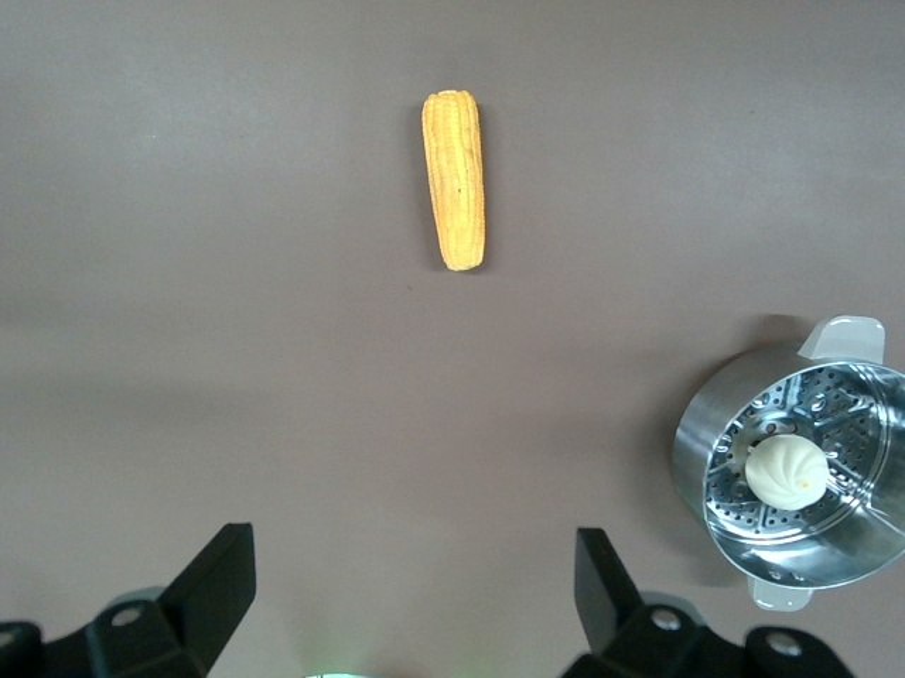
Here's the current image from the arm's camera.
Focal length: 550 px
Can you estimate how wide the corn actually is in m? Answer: About 0.05 meters.
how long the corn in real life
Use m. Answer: About 0.16 meters.
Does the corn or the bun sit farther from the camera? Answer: The bun.
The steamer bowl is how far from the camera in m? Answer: About 0.53 meters.
